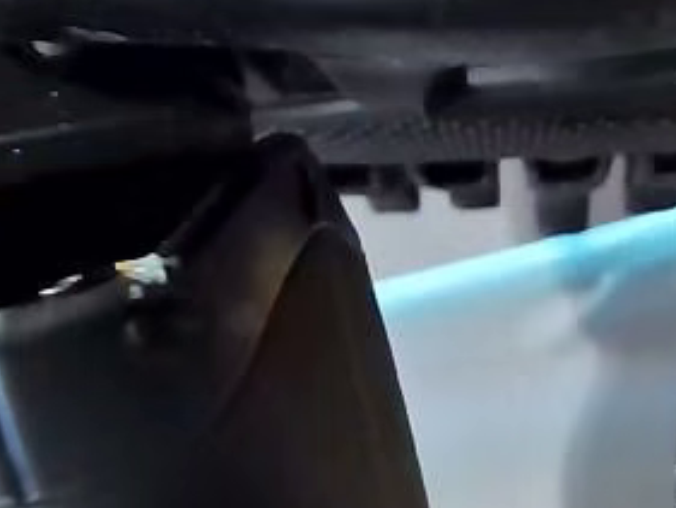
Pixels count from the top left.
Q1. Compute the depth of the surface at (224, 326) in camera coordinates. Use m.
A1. 0.062

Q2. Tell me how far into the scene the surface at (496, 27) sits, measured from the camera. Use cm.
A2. 5.6

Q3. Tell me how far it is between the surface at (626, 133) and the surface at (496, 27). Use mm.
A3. 30

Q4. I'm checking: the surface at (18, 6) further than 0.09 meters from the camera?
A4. no

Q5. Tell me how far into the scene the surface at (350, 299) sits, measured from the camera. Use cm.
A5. 7.7

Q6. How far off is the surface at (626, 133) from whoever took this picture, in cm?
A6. 7.8

